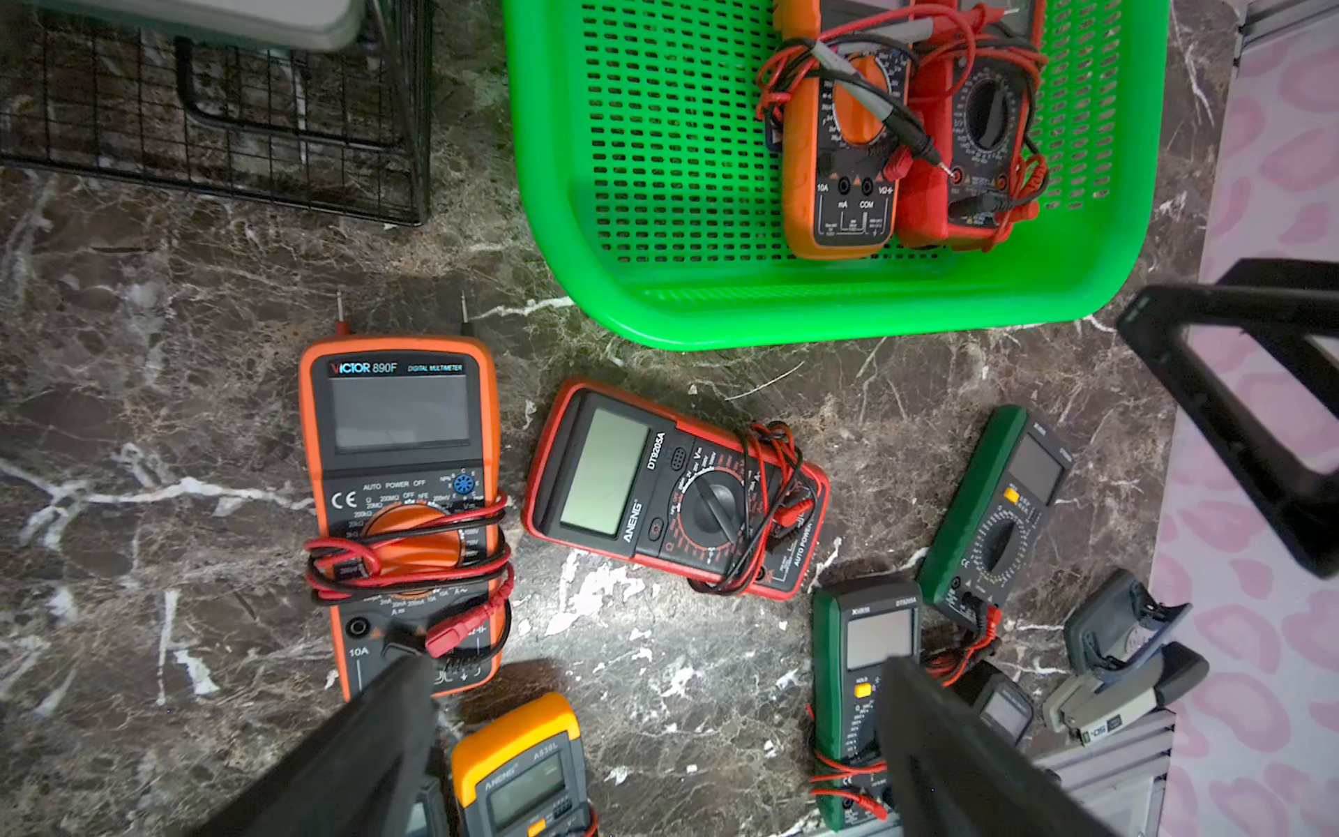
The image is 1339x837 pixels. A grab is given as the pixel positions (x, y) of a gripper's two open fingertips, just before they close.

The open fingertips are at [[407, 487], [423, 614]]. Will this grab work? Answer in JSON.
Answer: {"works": true}

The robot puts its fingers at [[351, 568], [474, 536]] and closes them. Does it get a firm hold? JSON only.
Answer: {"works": false, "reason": "too_narrow"}

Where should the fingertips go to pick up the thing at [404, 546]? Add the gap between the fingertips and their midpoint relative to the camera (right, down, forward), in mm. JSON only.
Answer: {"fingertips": [[410, 494], [420, 607]], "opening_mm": 52, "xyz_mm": [-111, 58, 218]}

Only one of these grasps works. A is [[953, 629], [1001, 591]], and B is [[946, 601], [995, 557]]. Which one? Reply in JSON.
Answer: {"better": "A", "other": "misses"}

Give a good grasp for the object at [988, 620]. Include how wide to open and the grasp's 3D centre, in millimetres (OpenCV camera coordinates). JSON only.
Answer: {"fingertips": [[953, 632], [1001, 591]], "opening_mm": 57, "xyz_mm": [261, 147, 378]}

